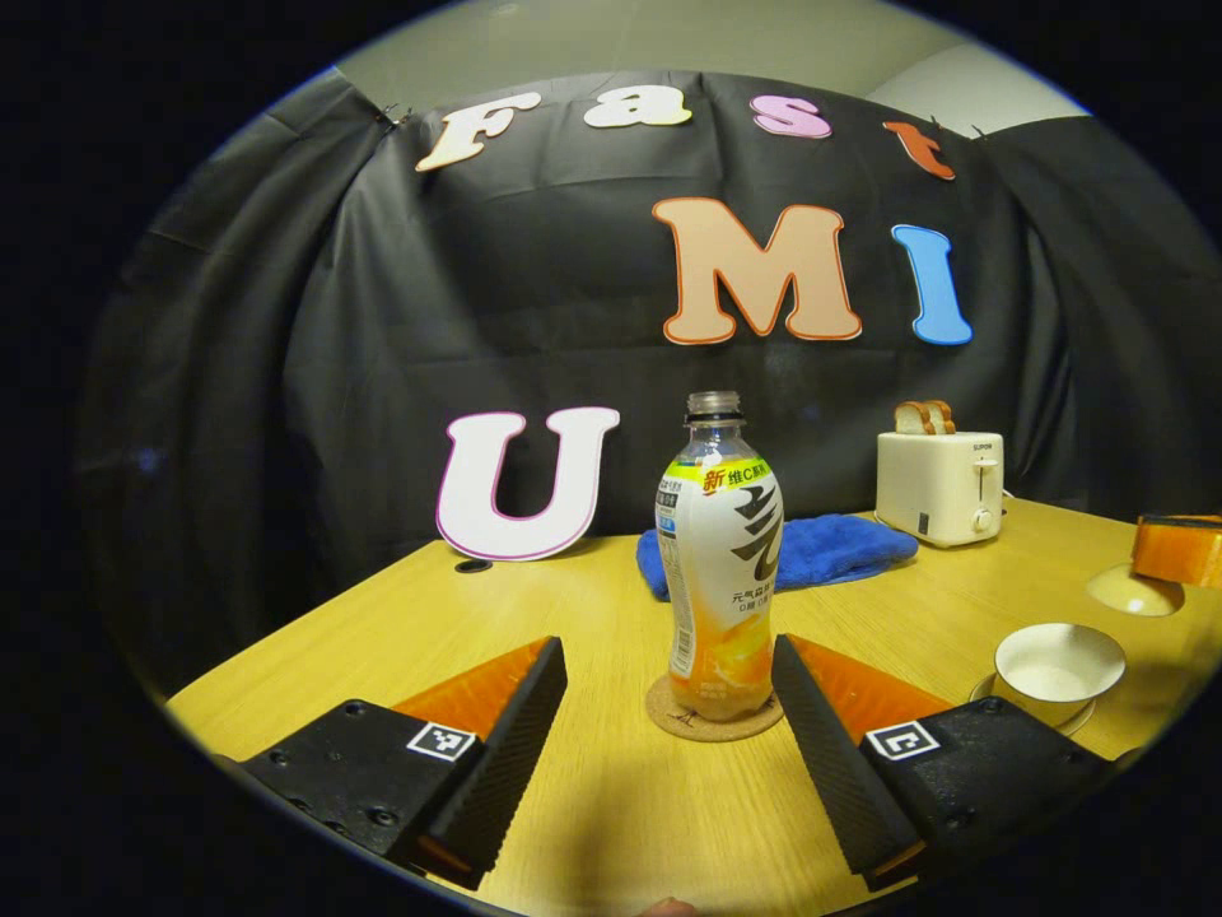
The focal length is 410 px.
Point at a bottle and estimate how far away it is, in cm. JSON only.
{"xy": [719, 507], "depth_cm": 15.8}
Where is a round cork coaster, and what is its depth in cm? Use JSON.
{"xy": [675, 717], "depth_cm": 19.7}
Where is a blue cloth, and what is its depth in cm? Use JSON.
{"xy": [839, 549], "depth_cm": 41.5}
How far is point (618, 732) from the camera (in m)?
0.189
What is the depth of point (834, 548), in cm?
42.2
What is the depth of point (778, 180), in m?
0.601
